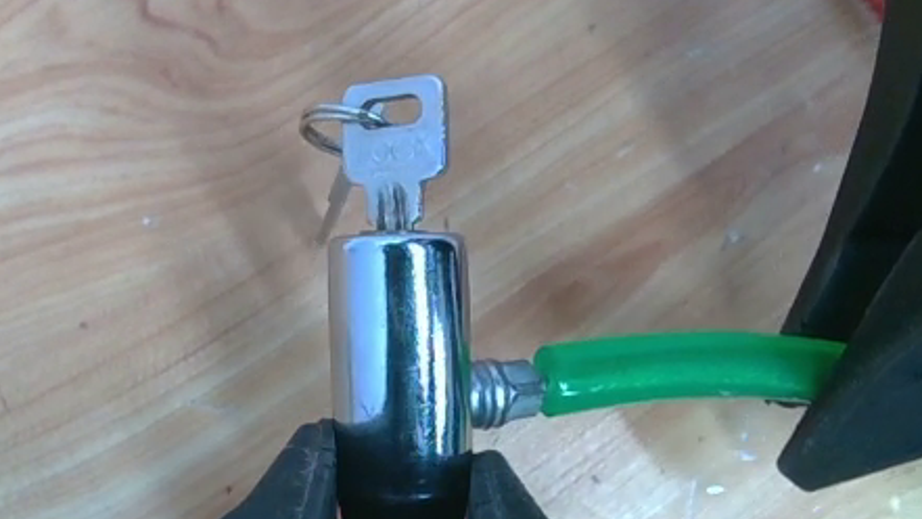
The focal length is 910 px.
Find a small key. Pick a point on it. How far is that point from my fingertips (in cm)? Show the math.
Where the fingertips would meet: pixel (408, 463), depth ≈ 14.9 cm
Small key: pixel (394, 158), depth ≈ 13.7 cm
Ahead = object depth − fingertip depth = 13.7 − 14.9 = -1.2 cm
Right of the fingertips ≈ -0.2 cm
Down from the fingertips ≈ -4.8 cm
Total distance = √(ahead² + right² + down²) = √((-1.2)² + (-0.2)² + (-4.8)²) = 5.0 cm
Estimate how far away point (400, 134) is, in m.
0.136
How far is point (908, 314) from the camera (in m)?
0.135
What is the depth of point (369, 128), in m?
0.136
